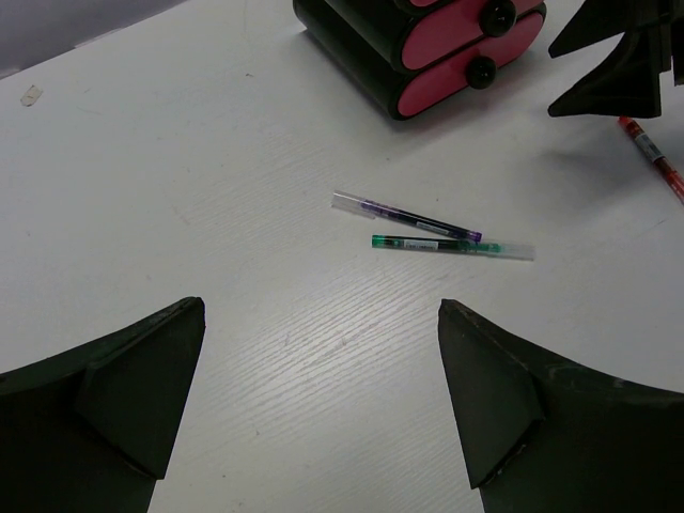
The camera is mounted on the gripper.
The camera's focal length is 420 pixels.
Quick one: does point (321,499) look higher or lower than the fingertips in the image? lower
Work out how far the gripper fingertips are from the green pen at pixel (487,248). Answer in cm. 26.5
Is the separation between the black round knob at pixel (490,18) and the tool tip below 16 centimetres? no
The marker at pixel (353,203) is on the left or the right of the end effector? right
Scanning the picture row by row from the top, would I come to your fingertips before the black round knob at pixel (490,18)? no
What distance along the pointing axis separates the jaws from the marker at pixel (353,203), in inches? 8.4
